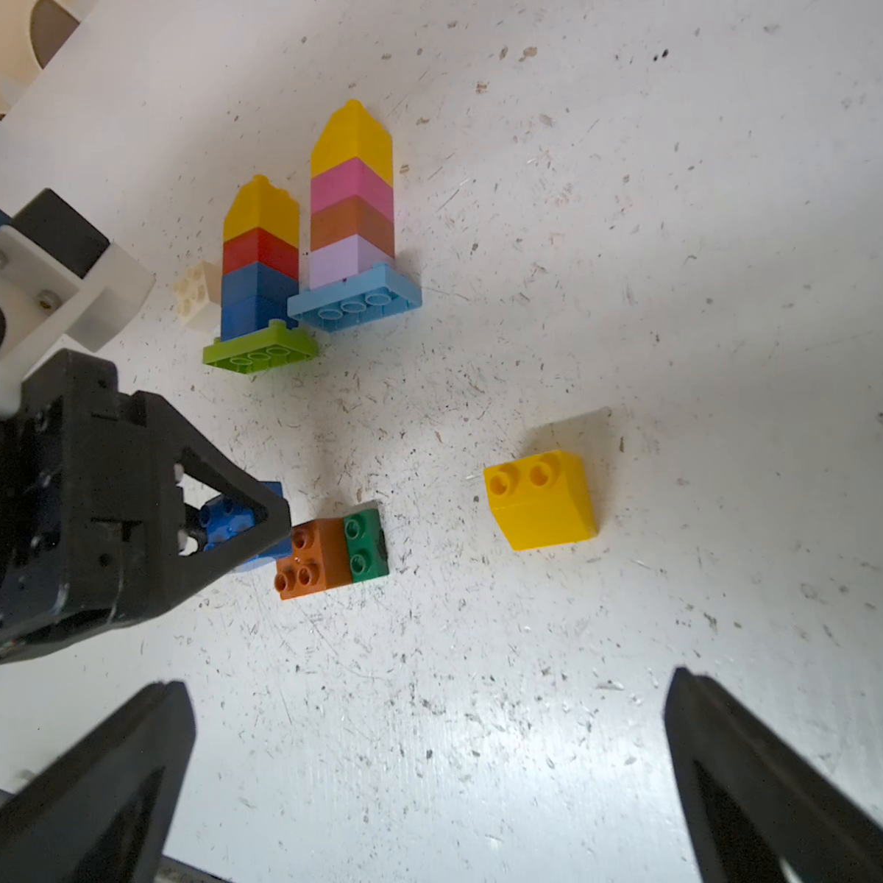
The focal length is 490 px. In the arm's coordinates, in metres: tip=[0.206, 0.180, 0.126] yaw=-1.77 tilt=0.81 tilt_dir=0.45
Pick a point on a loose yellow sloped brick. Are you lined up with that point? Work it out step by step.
Loose yellow sloped brick: pixel (539, 501)
Where the gripper would land if lowered straight down: (587, 612)
Offset right in the image ≈ -0.007 m
Offset up in the image ≈ 0.040 m
Image right, in the arm's axes = (cos(yaw), sin(yaw)) = (cos(-1.77), sin(-1.77)) = (-0.198, -0.980)
Image up, in the arm's axes = (-sin(yaw), cos(yaw)) = (0.980, -0.198)
Move = offset right × image right + offset up × image up = -0.007 × (-0.198, -0.980) + 0.040 × (0.980, -0.198) = (0.041, -0.001) m
Goal = tip + move = (0.206, 0.180) + (0.041, -0.001) = (0.247, 0.179) m
Length of the move = √(0.041² + (-0.001)²) = 0.041 m
Lined up (within 0.02 m)? 0.041 ≥ 0.02, so no
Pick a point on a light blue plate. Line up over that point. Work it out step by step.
Light blue plate: pixel (356, 307)
Where the gripper would land if lowered straight down: (587, 612)
Offset right in the image ≈ -0.105 m
Offset up in the image ≈ 0.134 m
Image right, in the arm's axes = (cos(yaw), sin(yaw)) = (cos(-1.77), sin(-1.77)) = (-0.198, -0.980)
Image up, in the arm's axes = (-sin(yaw), cos(yaw)) = (0.980, -0.198)
Move = offset right × image right + offset up × image up = -0.105 × (-0.198, -0.980) + 0.134 × (0.980, -0.198) = (0.152, 0.076) m
Goal = tip + move = (0.206, 0.180) + (0.152, 0.076) = (0.358, 0.256) m
Length of the move = √(0.152² + 0.076²) = 0.170 m
Lined up before the move (within 0.02 m)? 0.170 ≥ 0.02, so no
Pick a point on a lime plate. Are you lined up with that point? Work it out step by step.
Lime plate: pixel (260, 356)
Where the gripper would land if lowered straight down: (587, 612)
Offset right in the image ≈ -0.178 m
Offset up in the image ≈ 0.121 m
Image right, in the arm's axes = (cos(yaw), sin(yaw)) = (cos(-1.77), sin(-1.77)) = (-0.198, -0.980)
Image up, in the arm's axes = (-sin(yaw), cos(yaw)) = (0.980, -0.198)
Move = offset right × image right + offset up × image up = -0.178 × (-0.198, -0.980) + 0.121 × (0.980, -0.198) = (0.154, 0.150) m
Goal = tip + move = (0.206, 0.180) + (0.154, 0.150) = (0.360, 0.330) m
Length of the move = √(0.154² + 0.150²) = 0.215 m
Lined up (within 0.02 m)? 0.215 ≥ 0.02, so no
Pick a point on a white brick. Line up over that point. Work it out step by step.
White brick: pixel (195, 293)
Where the gripper would land if lowered straight down: (587, 612)
Offset right in the image ≈ -0.239 m
Offset up in the image ≈ 0.169 m
Image right, in the arm's axes = (cos(yaw), sin(yaw)) = (cos(-1.77), sin(-1.77)) = (-0.198, -0.980)
Image up, in the arm's axes = (-sin(yaw), cos(yaw)) = (0.980, -0.198)
Move = offset right × image right + offset up × image up = -0.239 × (-0.198, -0.980) + 0.169 × (0.980, -0.198) = (0.213, 0.201) m
Goal = tip + move = (0.206, 0.180) + (0.213, 0.201) = (0.419, 0.381) m
Length of the move = √(0.213² + 0.201²) = 0.293 m
Lined up before the move (within 0.02 m)? 0.293 ≥ 0.02, so no
